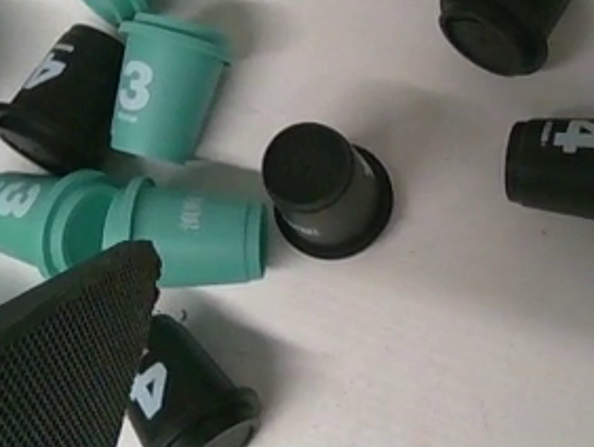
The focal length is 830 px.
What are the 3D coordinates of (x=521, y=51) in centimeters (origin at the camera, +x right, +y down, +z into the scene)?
(6.4, -4.9, 22.8)

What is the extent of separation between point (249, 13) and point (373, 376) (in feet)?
0.42

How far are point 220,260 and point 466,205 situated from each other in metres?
0.07

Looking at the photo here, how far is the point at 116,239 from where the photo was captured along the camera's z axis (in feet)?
0.79

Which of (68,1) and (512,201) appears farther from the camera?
(68,1)

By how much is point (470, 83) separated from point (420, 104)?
17mm

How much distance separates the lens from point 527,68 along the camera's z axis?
0.23 metres

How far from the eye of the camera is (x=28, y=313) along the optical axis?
0.11m

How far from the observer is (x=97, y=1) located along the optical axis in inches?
10.84

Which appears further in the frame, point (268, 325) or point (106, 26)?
point (106, 26)

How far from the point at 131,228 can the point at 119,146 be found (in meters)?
0.03

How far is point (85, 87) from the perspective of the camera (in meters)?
0.26

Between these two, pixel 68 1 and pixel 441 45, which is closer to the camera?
pixel 441 45

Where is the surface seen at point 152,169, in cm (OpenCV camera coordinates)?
(-4.7, -1.8, 27.8)

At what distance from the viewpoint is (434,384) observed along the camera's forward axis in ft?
0.79

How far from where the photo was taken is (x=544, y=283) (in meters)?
0.24

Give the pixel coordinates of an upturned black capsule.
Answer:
(327, 190)

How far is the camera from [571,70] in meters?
0.25
